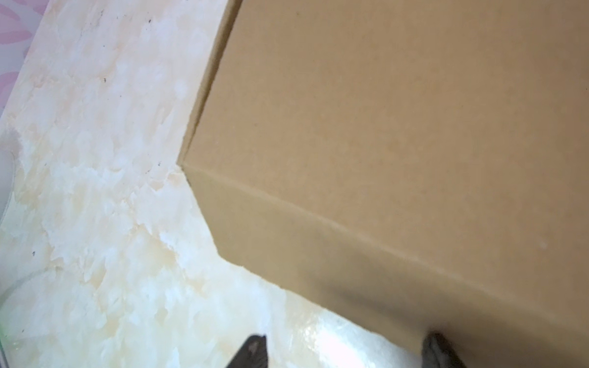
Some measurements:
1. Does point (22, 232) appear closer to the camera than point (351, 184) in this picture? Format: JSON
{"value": false}
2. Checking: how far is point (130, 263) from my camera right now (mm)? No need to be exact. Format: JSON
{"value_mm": 234}
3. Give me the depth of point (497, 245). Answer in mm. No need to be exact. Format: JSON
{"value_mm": 69}
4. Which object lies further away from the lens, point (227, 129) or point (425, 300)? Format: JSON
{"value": "point (227, 129)"}
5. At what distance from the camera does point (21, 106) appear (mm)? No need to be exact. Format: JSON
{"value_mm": 426}
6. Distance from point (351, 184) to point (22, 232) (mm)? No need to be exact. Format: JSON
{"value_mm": 373}
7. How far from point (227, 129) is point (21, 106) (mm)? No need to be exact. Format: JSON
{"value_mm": 429}
